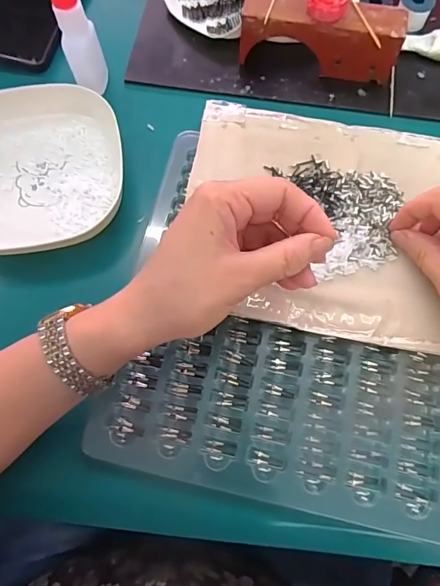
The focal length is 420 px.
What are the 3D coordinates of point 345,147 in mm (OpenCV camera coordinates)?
(101, -116, 328)

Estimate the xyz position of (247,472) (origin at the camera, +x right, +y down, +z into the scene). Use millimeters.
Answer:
(18, 113, 262)

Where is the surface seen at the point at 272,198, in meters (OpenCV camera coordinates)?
(0.030, -0.054, 0.233)

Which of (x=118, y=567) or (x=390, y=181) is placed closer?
(x=390, y=181)

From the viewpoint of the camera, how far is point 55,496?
0.890 ft

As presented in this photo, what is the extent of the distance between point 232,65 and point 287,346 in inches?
10.36

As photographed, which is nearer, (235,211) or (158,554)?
(235,211)

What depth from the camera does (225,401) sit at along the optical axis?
0.284 meters

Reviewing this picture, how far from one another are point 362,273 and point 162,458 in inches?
7.23

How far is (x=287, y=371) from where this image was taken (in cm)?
29.0

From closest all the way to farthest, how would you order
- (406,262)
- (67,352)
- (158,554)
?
(67,352) → (406,262) → (158,554)

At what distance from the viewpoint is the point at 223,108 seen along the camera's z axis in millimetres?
339

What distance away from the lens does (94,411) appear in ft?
0.902

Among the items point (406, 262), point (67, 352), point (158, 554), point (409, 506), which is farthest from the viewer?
point (158, 554)

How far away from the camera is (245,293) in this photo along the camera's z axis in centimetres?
22.8

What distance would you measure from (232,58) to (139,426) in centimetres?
32.7

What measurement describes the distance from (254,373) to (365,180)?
0.552 ft

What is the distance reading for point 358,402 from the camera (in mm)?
281

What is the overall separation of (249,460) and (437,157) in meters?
0.268

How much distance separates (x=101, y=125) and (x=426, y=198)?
0.254 meters

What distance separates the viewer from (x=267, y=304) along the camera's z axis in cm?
28.6

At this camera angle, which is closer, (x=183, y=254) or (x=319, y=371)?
(x=183, y=254)

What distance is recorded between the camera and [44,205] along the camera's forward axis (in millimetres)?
334
